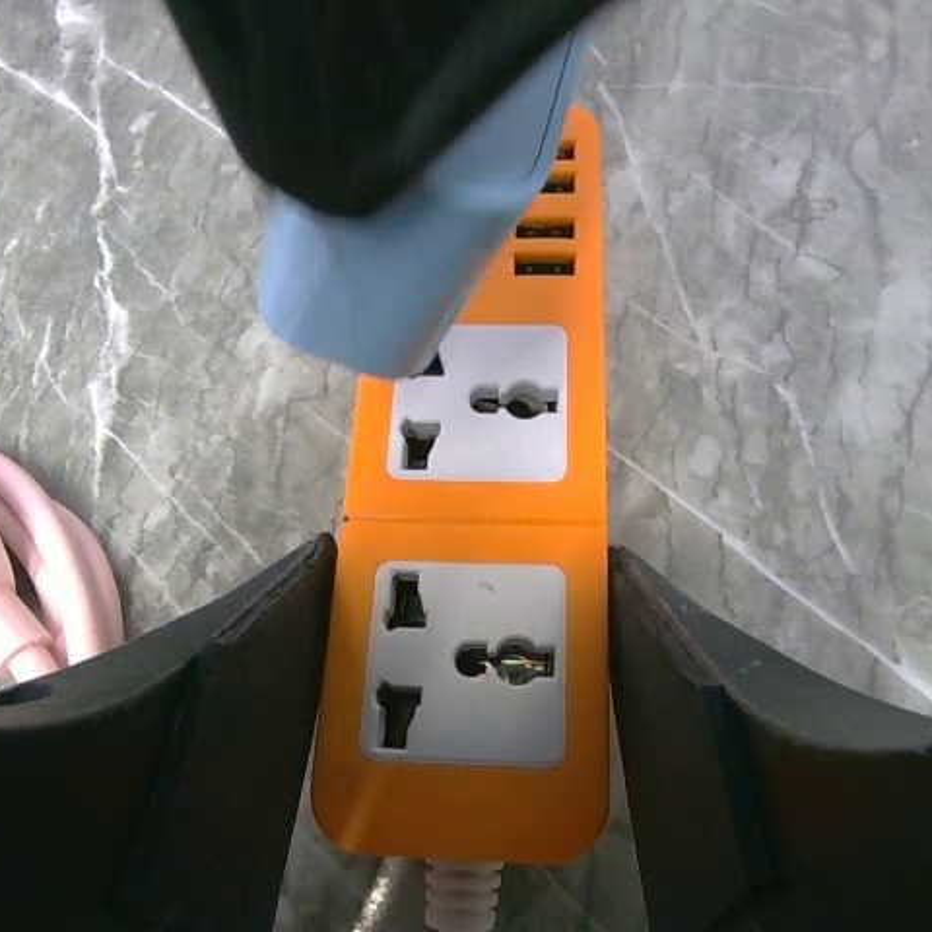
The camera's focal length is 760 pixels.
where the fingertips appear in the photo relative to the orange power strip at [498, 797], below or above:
above
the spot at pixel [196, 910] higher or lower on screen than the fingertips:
lower
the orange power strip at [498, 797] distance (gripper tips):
0.05 m
